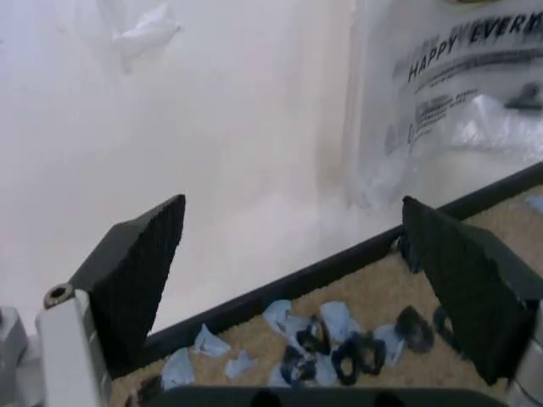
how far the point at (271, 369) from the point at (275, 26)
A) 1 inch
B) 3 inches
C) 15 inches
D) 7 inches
C
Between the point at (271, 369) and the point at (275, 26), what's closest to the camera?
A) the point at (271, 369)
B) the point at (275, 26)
B
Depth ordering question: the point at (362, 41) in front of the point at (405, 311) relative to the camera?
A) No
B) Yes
B
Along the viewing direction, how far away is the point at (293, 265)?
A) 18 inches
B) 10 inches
A
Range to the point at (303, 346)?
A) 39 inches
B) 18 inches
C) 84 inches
B
